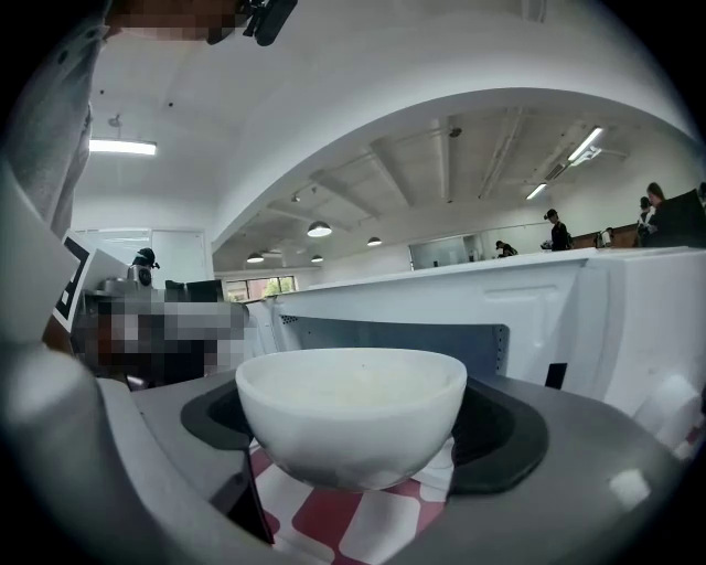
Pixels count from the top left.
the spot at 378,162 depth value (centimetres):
321.7
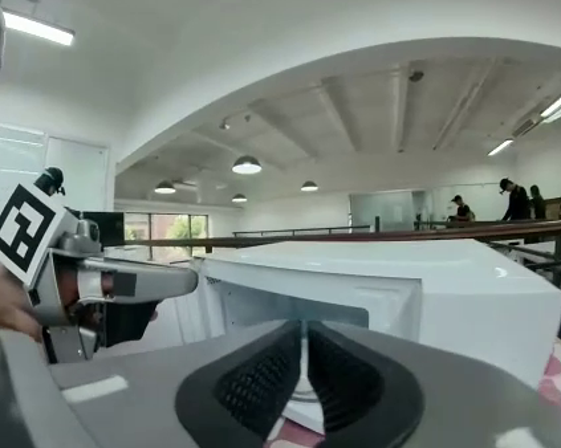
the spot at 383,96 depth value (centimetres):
327.0
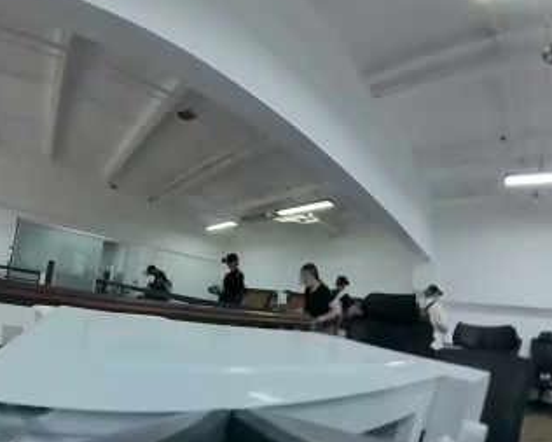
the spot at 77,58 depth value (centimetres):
258.6
